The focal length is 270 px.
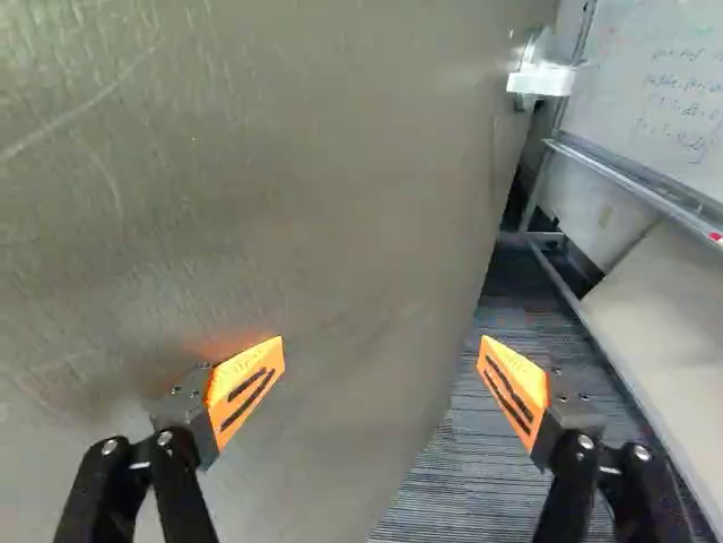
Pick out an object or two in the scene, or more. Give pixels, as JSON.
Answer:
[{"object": "handle", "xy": [539, 77]}, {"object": "whiteboard", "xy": [679, 102]}]

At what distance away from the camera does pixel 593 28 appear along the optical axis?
1089mm

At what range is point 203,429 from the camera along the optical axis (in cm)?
11.3

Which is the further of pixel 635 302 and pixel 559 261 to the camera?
pixel 559 261

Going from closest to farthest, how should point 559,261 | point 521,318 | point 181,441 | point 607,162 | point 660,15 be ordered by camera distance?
point 181,441 < point 660,15 < point 607,162 < point 521,318 < point 559,261

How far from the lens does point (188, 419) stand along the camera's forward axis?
0.106 meters

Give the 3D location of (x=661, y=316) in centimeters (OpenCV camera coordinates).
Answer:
(101.4, 11.7, 91.3)

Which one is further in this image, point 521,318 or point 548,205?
point 548,205

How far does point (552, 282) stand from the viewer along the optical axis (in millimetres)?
1492

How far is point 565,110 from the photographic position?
1.288 meters

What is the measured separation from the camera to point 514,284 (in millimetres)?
1498

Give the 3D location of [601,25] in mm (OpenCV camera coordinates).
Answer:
(941, -1053, 1042)

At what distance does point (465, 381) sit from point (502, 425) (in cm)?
18.9

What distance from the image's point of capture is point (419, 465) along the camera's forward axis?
2.773 feet

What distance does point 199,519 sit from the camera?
0.076 metres

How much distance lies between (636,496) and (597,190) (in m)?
1.869

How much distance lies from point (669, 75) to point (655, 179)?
311mm

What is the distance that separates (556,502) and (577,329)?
1.471 meters
